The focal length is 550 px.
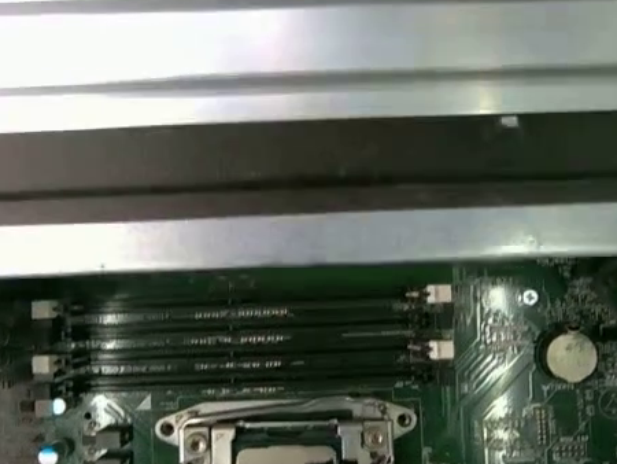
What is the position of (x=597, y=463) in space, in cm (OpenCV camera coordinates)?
(11.5, 9.2, 21.1)

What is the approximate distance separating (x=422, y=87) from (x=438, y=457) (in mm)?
160

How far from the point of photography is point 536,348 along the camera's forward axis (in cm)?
21.5

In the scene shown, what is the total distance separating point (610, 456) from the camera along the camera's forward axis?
21.1cm

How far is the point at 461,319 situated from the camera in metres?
0.216

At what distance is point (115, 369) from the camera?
0.691ft

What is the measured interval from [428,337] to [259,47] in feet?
0.486

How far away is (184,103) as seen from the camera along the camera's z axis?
0.251 metres

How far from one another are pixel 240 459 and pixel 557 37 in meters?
0.228

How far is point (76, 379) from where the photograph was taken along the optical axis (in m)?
0.208

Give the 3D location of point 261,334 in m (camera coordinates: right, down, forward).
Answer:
(-0.019, 0.040, 0.213)

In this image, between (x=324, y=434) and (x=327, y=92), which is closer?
(x=324, y=434)

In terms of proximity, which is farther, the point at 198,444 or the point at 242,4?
the point at 242,4

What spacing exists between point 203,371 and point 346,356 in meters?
0.057

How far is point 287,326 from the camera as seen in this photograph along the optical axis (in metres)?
0.214

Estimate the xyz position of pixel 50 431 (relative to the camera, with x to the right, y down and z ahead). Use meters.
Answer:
(-0.103, 0.079, 0.209)

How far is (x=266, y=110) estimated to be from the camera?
25.2cm

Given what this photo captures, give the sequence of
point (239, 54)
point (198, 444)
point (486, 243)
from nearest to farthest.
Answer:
point (486, 243) → point (198, 444) → point (239, 54)

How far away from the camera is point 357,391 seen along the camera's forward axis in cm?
21.1

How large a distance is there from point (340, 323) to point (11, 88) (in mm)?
182

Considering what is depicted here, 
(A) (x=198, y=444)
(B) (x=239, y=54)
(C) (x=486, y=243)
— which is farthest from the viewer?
(B) (x=239, y=54)

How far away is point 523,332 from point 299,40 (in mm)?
160
